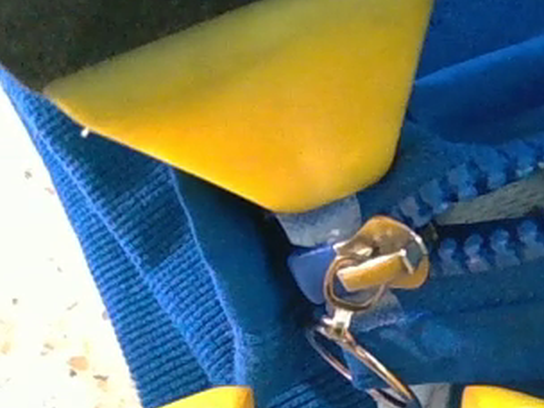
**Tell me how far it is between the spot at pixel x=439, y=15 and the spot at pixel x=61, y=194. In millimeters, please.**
Roughly 92 mm

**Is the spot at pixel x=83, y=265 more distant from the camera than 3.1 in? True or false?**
True

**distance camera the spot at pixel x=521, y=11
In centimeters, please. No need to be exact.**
Roughly 15 cm

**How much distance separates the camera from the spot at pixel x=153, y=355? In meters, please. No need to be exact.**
Roughly 0.14 m

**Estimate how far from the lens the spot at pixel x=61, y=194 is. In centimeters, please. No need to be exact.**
Roughly 16 cm

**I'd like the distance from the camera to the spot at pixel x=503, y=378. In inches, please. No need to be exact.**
Roughly 4 in

